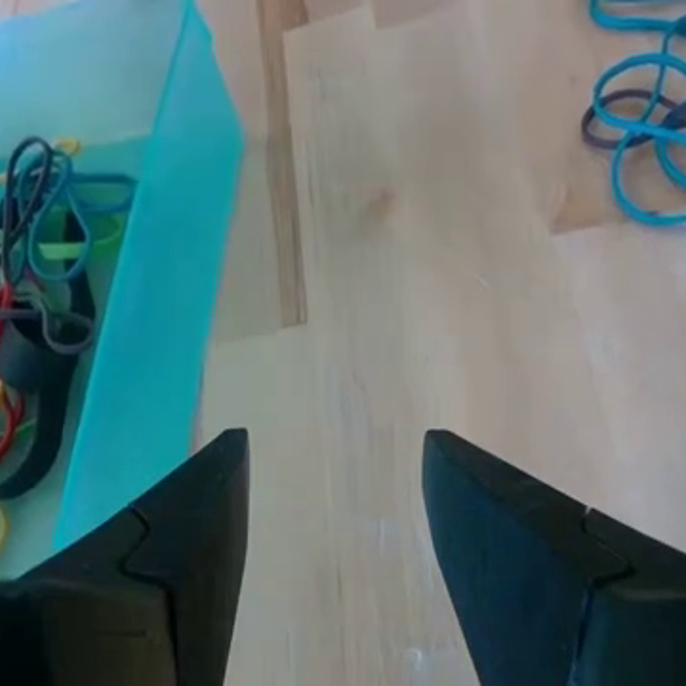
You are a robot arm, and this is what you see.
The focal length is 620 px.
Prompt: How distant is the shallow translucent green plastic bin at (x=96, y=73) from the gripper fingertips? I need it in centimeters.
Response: about 22.9 cm

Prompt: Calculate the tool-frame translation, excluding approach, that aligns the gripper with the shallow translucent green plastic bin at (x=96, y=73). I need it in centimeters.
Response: left: 9.2 cm; up: 7.7 cm

